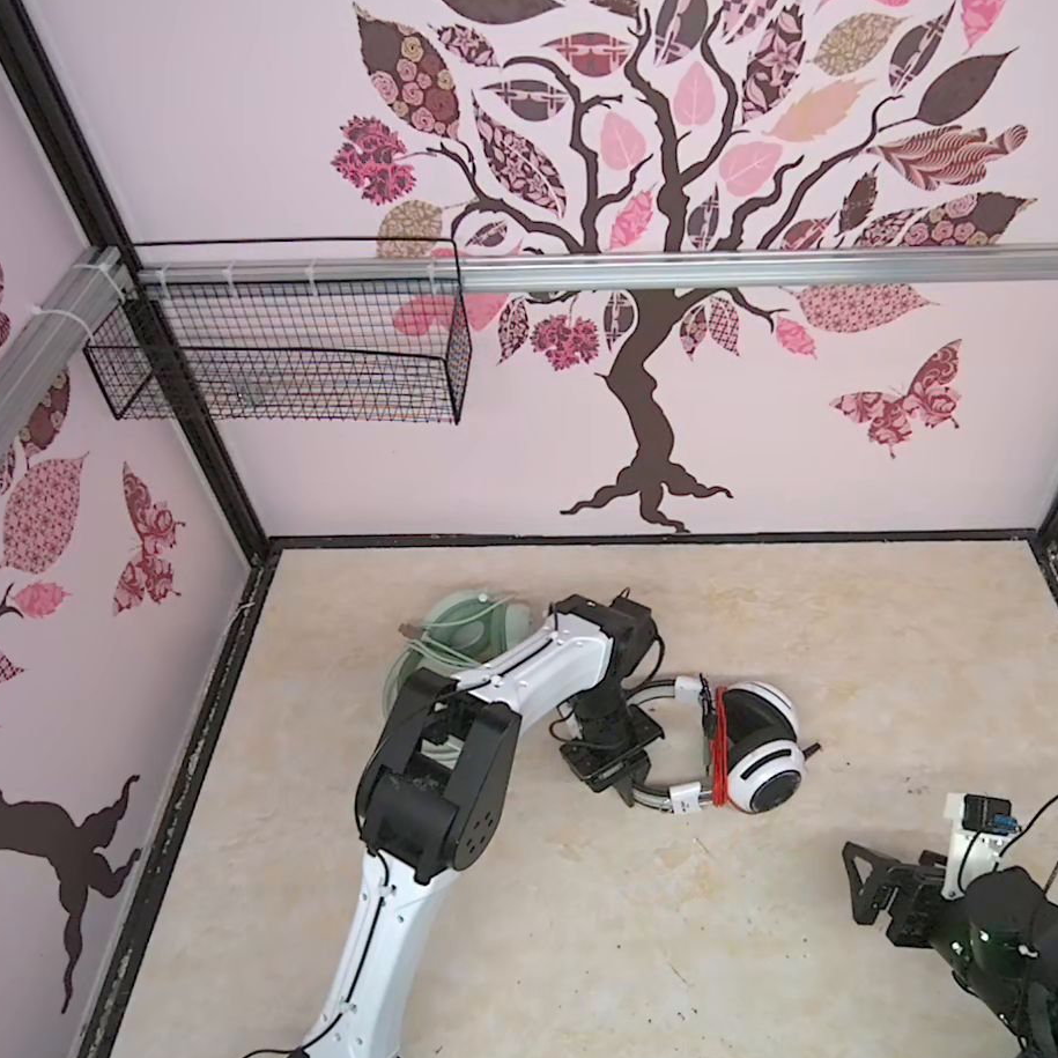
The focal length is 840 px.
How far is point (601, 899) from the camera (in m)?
0.902
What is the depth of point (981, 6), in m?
0.766
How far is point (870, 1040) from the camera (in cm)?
81.4
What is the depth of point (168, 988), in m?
0.848
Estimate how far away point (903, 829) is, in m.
0.953
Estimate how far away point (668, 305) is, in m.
1.003
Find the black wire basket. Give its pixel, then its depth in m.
(401, 353), 0.810 m
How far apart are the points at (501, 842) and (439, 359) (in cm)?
52.3
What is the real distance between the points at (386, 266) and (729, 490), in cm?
55.7
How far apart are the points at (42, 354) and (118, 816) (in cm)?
50.0
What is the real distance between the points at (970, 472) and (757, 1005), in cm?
80.0
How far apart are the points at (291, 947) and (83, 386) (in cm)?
61.0
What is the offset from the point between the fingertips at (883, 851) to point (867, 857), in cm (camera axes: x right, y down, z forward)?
-3.6, -1.4, -6.9
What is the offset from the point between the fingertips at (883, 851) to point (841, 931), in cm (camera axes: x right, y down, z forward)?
-2.6, 10.0, 6.0
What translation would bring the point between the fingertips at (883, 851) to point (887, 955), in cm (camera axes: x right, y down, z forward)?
1.7, 11.9, 4.2
